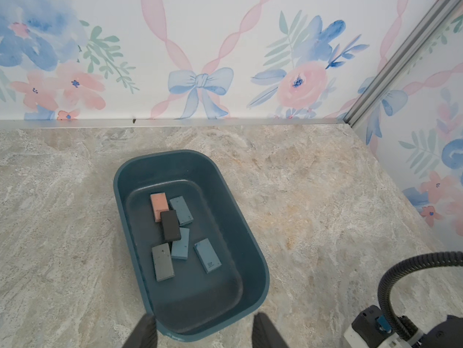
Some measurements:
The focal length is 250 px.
- Does the dark eraser @ (170, 225) appear on the left or right relative to the tool tip?
- Left.
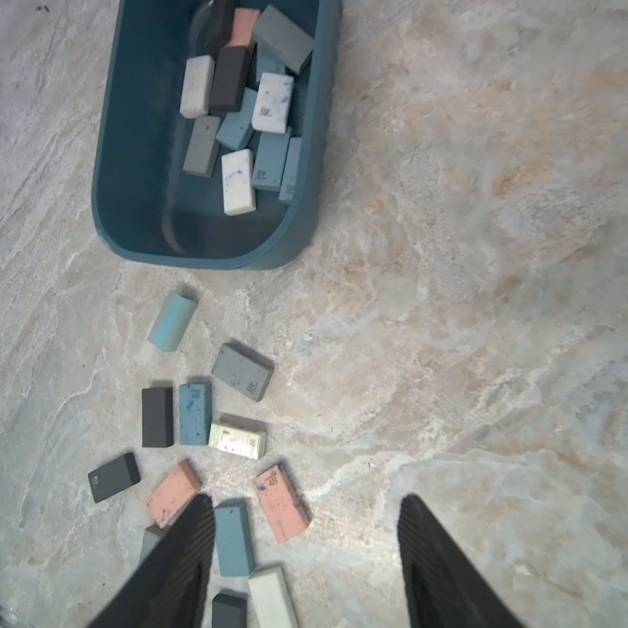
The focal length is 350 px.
- Does the light blue eraser @ (179, 306) appear on the left or right relative to the tool tip?
- Left.
